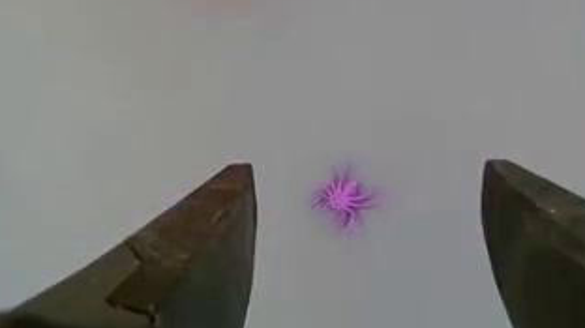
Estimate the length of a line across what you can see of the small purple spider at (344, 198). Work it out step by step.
True size ≈ 2.1 cm
Edges: (326, 182), (361, 214)
Size in pixels = √((361 - 326)² + (214 - 182)²) = 47 px
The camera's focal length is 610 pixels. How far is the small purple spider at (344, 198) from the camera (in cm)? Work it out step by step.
Distance = focal length · true size / size in pixels = 610 · 2.1 / 47 = 27.3 cm
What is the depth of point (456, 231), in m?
0.26
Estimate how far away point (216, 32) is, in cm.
30.6
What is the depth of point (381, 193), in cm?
27.0
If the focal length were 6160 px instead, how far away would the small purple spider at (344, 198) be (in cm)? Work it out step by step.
Distance = focal length · true size / size in pixels = 6160 · 2.1 / 47 = 275.2 cm
